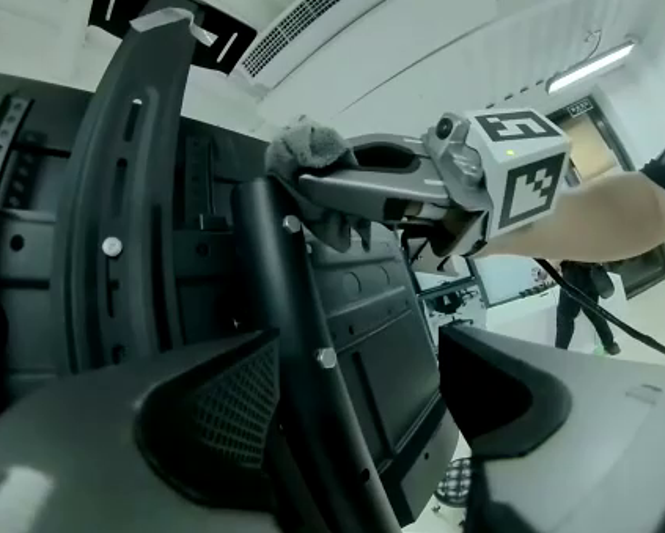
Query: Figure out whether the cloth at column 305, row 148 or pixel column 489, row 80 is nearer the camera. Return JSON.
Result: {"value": "cloth at column 305, row 148"}
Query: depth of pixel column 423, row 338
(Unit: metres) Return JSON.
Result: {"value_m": 0.524}
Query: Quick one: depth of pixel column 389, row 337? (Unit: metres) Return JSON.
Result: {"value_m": 0.435}
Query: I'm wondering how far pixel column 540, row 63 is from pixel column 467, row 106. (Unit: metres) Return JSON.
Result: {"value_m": 1.012}
